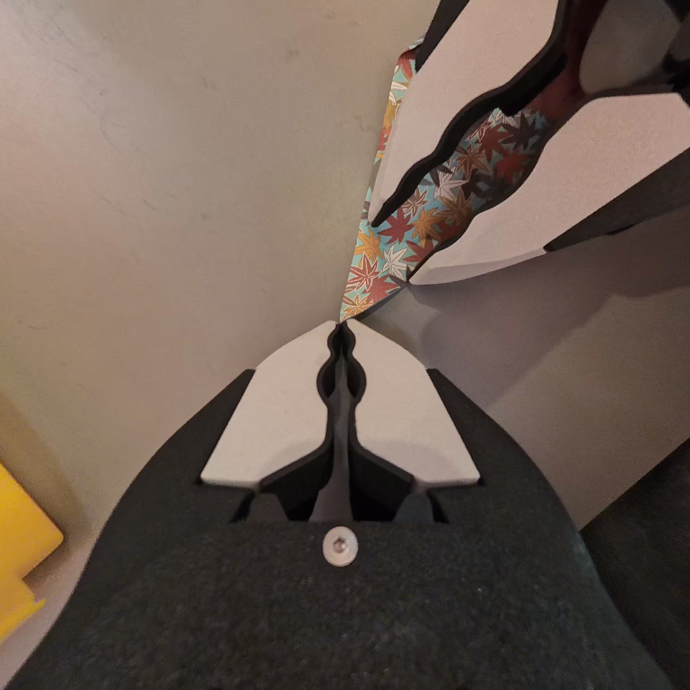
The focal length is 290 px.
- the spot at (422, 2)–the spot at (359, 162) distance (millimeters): 88
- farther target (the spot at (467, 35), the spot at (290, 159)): spot at (290, 159)
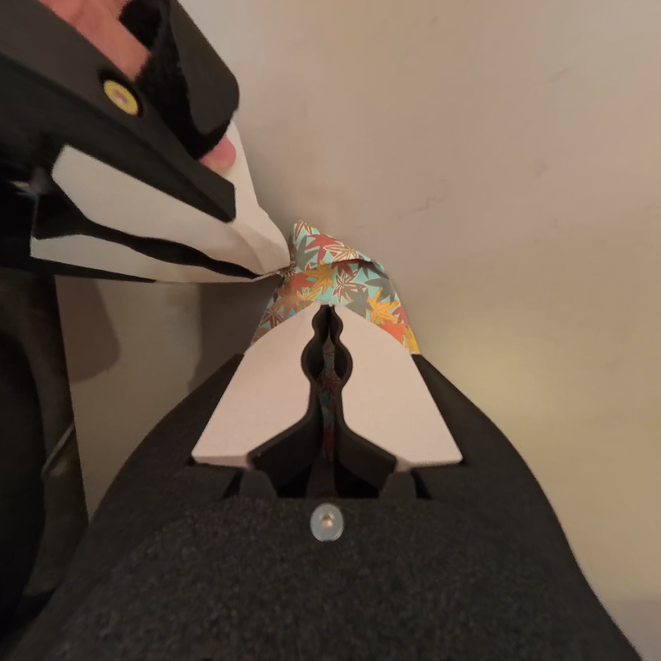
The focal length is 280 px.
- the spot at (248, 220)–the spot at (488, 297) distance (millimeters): 117
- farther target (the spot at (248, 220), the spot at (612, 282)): spot at (612, 282)
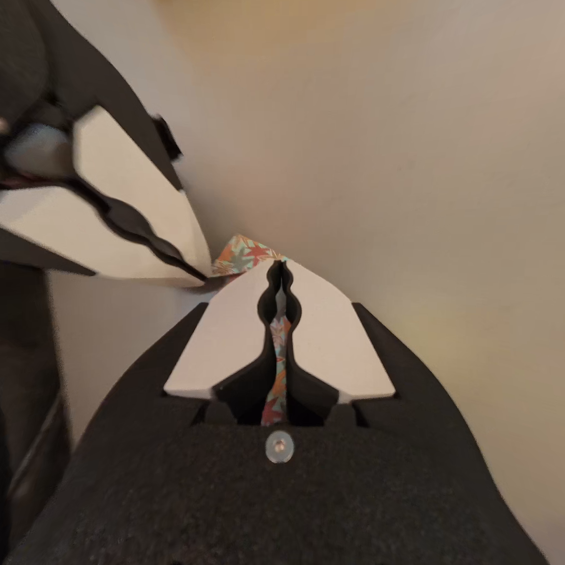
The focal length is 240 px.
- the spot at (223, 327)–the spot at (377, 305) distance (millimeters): 104
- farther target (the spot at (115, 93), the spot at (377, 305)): spot at (377, 305)
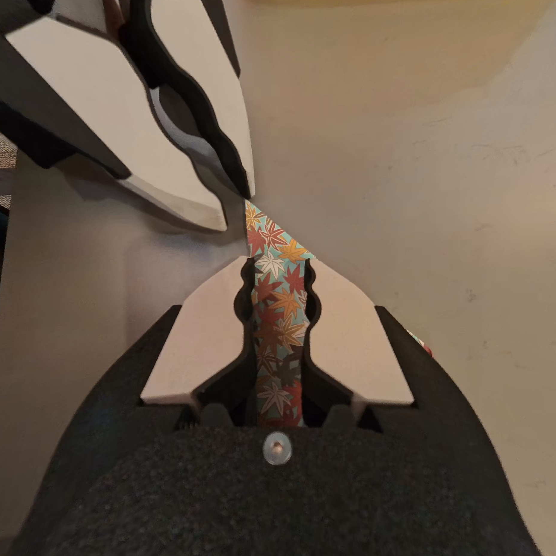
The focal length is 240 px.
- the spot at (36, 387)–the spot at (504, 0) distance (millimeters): 414
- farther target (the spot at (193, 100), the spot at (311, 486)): spot at (193, 100)
